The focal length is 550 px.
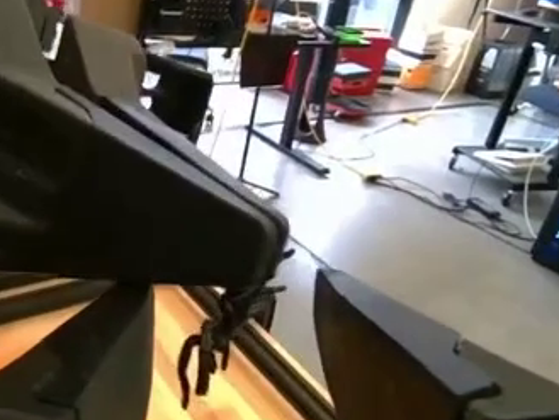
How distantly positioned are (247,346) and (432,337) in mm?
528

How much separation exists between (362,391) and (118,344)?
39 mm

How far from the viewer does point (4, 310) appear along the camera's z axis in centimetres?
53.8

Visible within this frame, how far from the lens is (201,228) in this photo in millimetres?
94

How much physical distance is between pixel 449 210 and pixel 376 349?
3262 millimetres

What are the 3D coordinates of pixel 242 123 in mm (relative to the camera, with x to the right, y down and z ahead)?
(-260, -583, 3699)

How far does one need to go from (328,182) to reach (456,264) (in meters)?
0.84

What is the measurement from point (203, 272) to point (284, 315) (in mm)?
2010

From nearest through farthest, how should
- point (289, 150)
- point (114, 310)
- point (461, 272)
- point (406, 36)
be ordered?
1. point (114, 310)
2. point (461, 272)
3. point (289, 150)
4. point (406, 36)

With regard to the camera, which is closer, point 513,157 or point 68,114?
point 68,114

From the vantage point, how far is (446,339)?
3.13 inches

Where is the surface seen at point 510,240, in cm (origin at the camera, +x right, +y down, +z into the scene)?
(115.2, 15.2, 301.8)

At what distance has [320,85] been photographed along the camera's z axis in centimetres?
357.2

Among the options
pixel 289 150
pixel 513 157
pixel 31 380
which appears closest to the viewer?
pixel 31 380

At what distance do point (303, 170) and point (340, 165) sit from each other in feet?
0.93

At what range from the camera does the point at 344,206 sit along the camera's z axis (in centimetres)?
297.8

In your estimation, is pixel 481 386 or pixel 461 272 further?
pixel 461 272

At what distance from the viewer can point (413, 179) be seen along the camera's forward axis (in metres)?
3.47

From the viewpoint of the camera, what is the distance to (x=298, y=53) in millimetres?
3226

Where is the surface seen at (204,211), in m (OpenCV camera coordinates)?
(-0.013, 0.000, 0.093)

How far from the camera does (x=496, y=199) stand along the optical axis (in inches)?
134.08

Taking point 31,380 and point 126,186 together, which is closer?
point 31,380

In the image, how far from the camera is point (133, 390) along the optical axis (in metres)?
0.08
